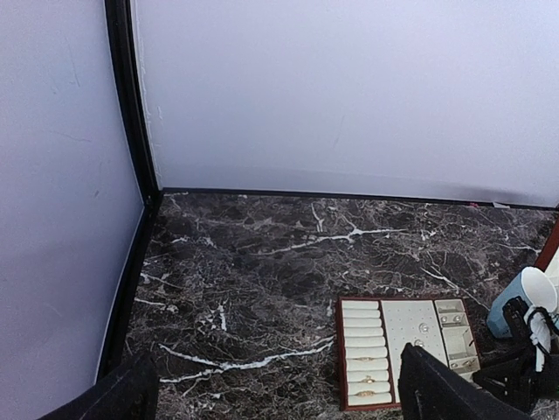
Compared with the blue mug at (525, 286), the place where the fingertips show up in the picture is lower.
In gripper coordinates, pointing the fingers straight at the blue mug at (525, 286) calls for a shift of 35.6cm right and 13.6cm down.
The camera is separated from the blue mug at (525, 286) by 31.0cm.
